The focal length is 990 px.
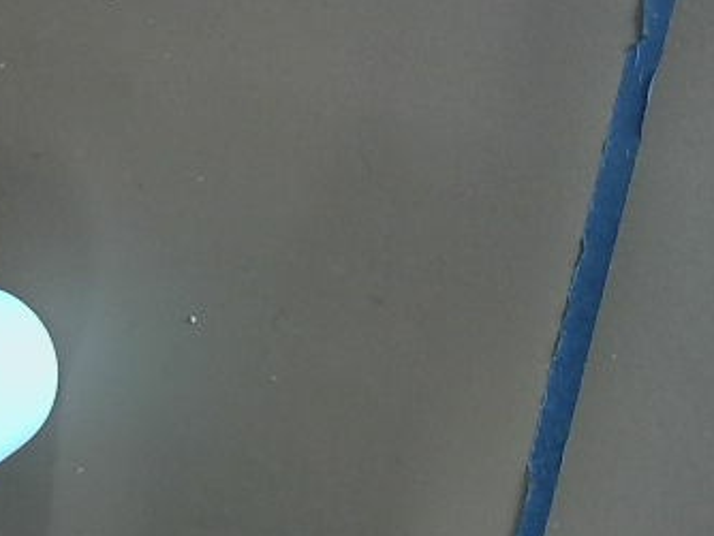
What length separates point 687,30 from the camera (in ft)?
0.964

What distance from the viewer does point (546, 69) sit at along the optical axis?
300 mm

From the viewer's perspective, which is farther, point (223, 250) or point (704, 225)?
point (223, 250)

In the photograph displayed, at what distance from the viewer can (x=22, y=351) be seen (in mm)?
297

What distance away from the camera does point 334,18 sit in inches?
12.16

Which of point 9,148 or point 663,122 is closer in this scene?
point 663,122

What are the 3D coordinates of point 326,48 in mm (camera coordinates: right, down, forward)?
(-10, -68, 309)

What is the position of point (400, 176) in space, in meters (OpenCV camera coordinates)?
(0.014, -0.028, 0.306)

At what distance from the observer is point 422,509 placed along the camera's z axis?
306 mm

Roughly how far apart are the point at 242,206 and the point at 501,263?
8.3 cm

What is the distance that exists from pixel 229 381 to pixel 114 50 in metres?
0.112

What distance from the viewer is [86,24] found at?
0.320 metres

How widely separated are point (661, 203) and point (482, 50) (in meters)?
0.071

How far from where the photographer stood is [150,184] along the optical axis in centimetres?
31.8

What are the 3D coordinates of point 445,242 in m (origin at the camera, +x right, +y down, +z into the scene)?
(0.027, -0.008, 0.304)

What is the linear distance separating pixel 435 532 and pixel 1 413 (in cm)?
13.4

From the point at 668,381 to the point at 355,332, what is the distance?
0.316 ft

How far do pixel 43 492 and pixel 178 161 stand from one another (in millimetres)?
117

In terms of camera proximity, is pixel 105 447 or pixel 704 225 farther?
pixel 105 447

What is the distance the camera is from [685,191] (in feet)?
0.965

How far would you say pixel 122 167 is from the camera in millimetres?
319
